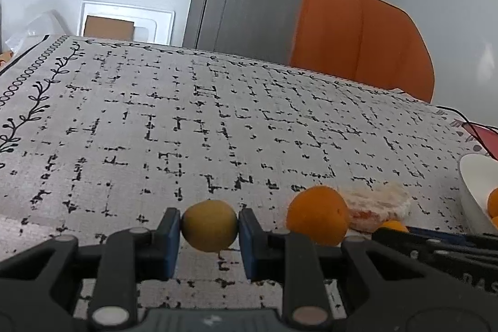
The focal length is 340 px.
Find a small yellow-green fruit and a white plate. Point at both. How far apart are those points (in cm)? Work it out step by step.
Small yellow-green fruit: pixel (210, 221), depth ≈ 13.6 cm
White plate: pixel (482, 174), depth ≈ 29.2 cm
Offset in the image plane ≈ 30.8 cm
Depth offset = 29.2 − 13.6 = 15.6 cm
Total distance = √(offset in the image plane² + depth offset²) = √(30.8² + 15.6²) = 34.5 cm
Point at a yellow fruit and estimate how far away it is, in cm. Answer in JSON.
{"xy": [317, 213], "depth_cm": 18.7}
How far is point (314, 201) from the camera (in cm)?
19.1
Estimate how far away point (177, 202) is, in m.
0.211
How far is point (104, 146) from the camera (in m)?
0.239
